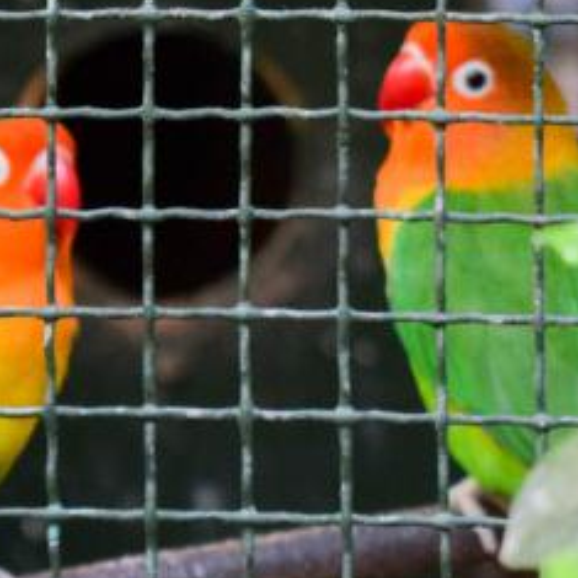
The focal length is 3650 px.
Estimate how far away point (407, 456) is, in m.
0.873
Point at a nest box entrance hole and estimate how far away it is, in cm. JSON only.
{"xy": [175, 158], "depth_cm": 109.7}
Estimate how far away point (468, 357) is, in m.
0.785
